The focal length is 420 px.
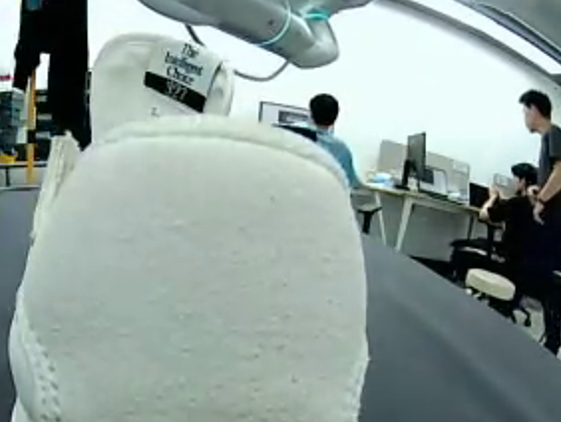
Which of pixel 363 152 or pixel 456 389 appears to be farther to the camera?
pixel 363 152

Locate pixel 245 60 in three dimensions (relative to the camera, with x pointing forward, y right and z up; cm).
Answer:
(326.5, -21.6, 122.5)

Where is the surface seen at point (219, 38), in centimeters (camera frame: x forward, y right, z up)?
(318.7, -39.9, 140.6)

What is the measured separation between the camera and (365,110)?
3617 millimetres

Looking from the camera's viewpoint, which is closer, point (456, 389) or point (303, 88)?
point (456, 389)

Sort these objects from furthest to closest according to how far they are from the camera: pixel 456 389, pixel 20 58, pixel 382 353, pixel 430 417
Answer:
1. pixel 20 58
2. pixel 382 353
3. pixel 456 389
4. pixel 430 417

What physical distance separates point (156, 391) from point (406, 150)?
12.683 ft

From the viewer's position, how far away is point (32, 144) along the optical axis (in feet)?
7.196

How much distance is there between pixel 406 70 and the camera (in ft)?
12.036

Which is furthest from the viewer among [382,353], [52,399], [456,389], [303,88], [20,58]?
[303,88]

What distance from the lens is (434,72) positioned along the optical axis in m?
3.748

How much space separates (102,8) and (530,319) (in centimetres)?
417.3

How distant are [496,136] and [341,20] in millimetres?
1957

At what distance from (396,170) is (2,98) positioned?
3176mm

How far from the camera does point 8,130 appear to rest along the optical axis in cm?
245.5

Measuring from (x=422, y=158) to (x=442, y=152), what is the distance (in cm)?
71.3

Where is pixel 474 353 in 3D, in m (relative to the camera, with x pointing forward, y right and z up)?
(0.296, 0.159, -0.099)

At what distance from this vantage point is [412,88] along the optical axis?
3711 millimetres

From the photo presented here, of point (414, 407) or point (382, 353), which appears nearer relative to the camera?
point (414, 407)

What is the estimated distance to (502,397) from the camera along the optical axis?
9.18 inches

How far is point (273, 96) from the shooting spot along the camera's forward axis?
3.384 meters

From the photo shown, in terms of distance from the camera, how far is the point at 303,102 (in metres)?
3.456

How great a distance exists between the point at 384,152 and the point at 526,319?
185.6 centimetres
